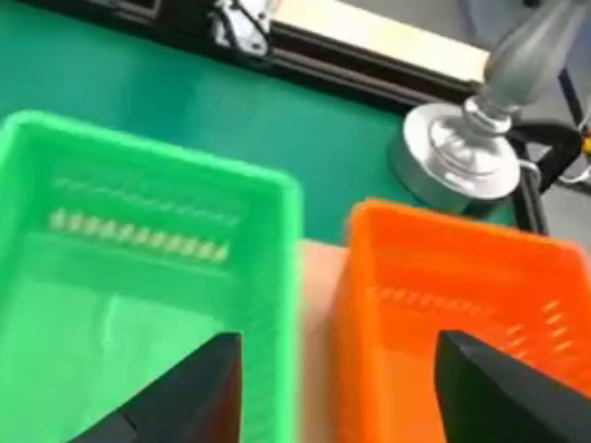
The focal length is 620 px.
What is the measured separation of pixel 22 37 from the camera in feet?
1.822

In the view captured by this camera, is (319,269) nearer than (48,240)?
No

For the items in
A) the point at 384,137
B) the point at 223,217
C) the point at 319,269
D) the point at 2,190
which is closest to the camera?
the point at 2,190

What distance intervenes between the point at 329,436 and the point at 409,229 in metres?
0.092

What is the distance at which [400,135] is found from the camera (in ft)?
1.961

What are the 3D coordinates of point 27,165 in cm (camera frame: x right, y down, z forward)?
(-10.2, -2.1, 23.4)

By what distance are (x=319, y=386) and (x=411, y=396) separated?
0.045 meters

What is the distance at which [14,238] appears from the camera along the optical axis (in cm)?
23.8

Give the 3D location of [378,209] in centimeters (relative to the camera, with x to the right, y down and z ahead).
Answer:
(3.4, -0.4, 25.7)

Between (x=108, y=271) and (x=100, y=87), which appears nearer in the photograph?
(x=108, y=271)

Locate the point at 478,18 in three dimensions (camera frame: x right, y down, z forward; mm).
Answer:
(788, -875, 2746)

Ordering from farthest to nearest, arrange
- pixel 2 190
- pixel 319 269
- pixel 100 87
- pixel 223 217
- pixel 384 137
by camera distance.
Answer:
pixel 384 137 > pixel 100 87 > pixel 319 269 > pixel 223 217 > pixel 2 190

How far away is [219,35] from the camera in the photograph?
24.10 inches

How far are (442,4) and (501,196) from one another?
236.9cm

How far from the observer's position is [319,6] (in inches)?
29.55

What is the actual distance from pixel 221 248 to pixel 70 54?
1.241 feet

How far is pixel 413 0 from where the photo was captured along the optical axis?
2.661 meters

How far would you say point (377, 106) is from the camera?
2.176 feet

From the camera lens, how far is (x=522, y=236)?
273 mm

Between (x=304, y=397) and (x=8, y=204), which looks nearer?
(x=8, y=204)

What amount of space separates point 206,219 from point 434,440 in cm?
13.8

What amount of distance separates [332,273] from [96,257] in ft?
0.377

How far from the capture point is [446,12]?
269.4 cm
